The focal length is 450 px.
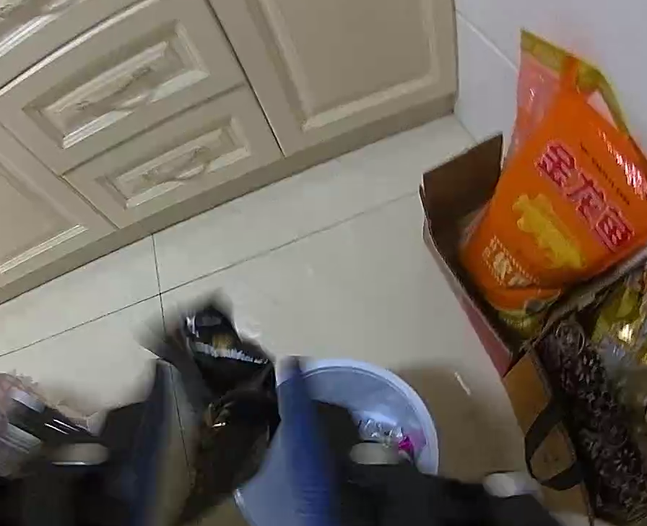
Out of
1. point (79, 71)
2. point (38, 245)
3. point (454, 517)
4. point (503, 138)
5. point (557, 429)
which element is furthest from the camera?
point (38, 245)

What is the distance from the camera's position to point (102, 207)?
858 mm

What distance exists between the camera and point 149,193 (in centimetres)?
87.6

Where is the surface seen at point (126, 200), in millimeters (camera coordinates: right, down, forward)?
(-412, -134, 871)

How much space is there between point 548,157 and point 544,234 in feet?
0.339

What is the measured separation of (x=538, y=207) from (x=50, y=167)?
83.0 cm

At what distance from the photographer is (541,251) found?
1.897 feet

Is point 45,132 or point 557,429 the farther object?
point 45,132

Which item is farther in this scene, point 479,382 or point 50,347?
point 50,347

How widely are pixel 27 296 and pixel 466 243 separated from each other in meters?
1.090

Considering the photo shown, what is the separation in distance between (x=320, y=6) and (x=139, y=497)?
741mm

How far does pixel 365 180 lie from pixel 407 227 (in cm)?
14.9

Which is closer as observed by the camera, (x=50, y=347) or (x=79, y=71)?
(x=79, y=71)

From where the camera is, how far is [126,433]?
3.10 inches

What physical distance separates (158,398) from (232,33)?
0.681 m

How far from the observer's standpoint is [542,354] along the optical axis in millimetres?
489

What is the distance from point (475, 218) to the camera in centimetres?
76.8

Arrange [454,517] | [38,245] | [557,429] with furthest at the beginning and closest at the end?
[38,245], [557,429], [454,517]

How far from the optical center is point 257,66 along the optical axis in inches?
27.91

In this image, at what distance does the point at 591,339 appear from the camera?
0.432 metres

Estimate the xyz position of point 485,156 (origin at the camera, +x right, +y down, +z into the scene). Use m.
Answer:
(0.296, -0.185, 0.747)

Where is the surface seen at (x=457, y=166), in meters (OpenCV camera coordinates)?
(0.233, -0.160, 0.726)

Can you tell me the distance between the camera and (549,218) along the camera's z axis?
55.7 centimetres
